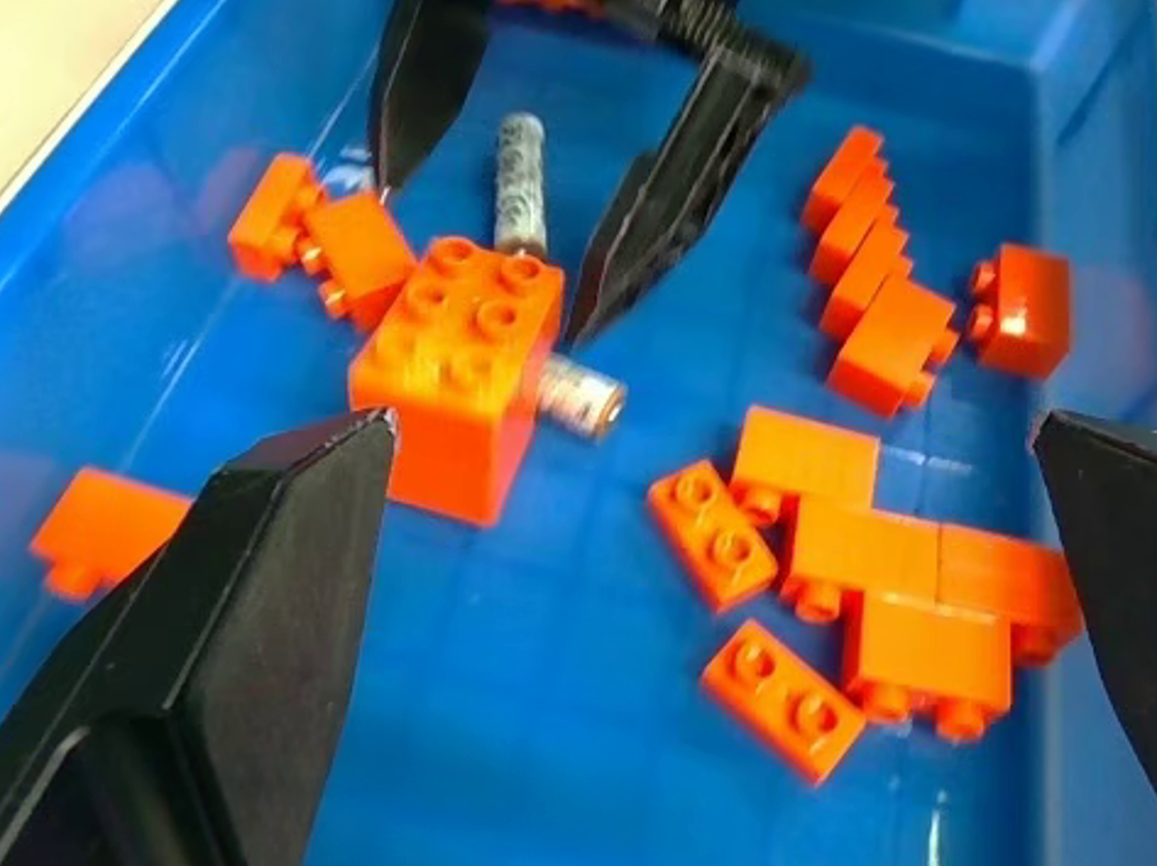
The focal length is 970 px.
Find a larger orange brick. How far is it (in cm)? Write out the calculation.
Position in the image: (793, 458)
Opposite edges: (737, 460), (872, 494)
Span in pixels = √((872 - 737)² + (494 - 460)²) = 139 px
Real span ≈ 2.8 cm
Depth = focal length · real span / span in pixels = 970 · 2.8 / 139 = 19.5 cm
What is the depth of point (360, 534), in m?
0.089
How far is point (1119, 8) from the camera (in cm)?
25.3
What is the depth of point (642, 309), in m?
0.232
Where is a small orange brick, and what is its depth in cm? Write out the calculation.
Position in the image: (713, 536)
Opposite edges: (674, 476), (751, 595)
Span in pixels = √((751 - 674)² + (595 - 476)²) = 142 px
Real span ≈ 2.8 cm
Depth = focal length · real span / span in pixels = 970 · 2.8 / 142 = 19.1 cm
